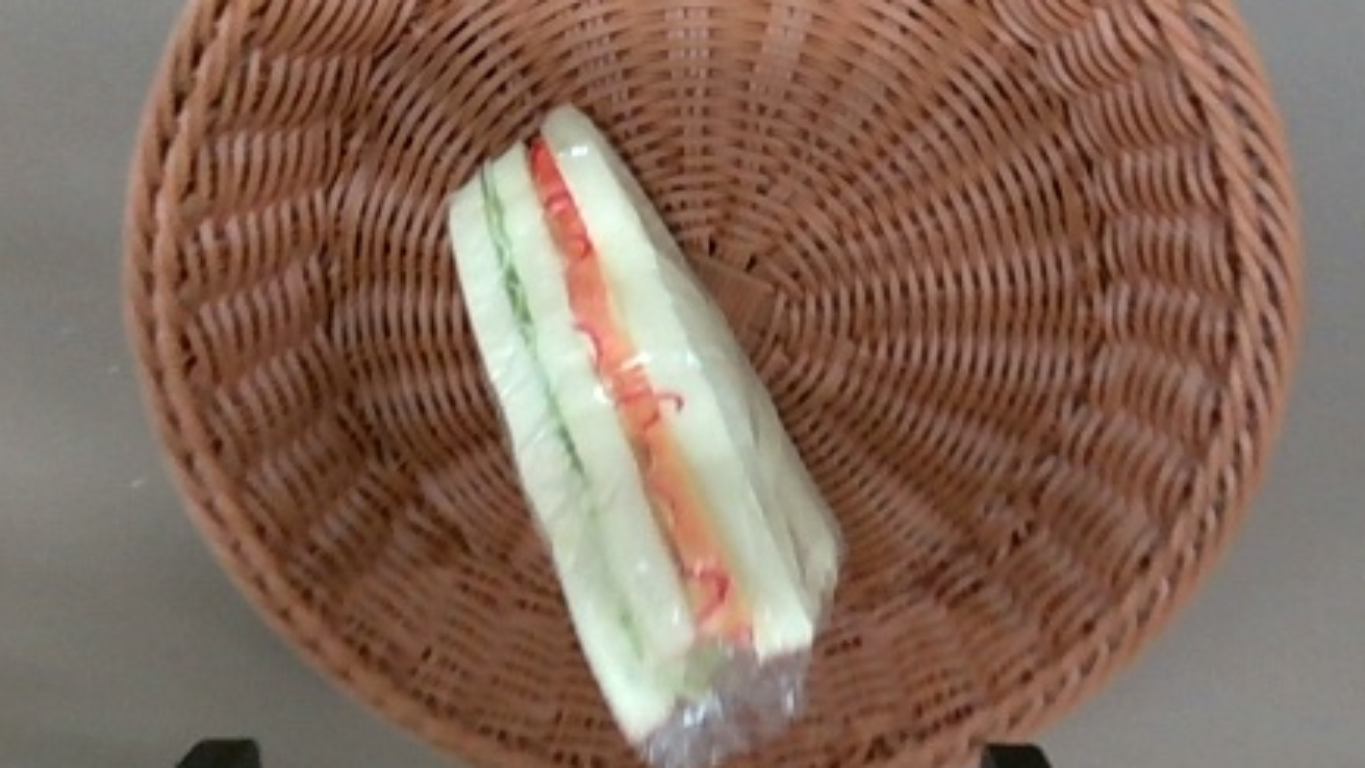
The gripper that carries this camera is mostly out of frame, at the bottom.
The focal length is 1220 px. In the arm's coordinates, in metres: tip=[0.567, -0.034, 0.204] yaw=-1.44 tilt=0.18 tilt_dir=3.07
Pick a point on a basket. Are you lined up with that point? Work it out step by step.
Basket: pixel (923, 76)
Where the gripper would land: (679, 442)
Error right in the picture ≈ 0.062 m
Error up in the picture ≈ 0.071 m
Picture right, in the arm's axes = (cos(yaw), sin(yaw)) = (cos(-1.44), sin(-1.44)) = (0.130, -0.991)
Picture up, in the arm's axes = (-sin(yaw), cos(yaw)) = (0.991, 0.130)
Move = error right · picture right + error up · picture up = 0.062 · (0.130, -0.991) + 0.071 · (0.991, 0.130) = (0.078, -0.052) m
New position = tip + move = (0.567, -0.034) + (0.078, -0.052) = (0.645, -0.086) m
Length of the move = √(0.078² + (-0.052)²) = 0.094 m
Lined up (within 0.02 m)? 0.094 ≥ 0.02, so no
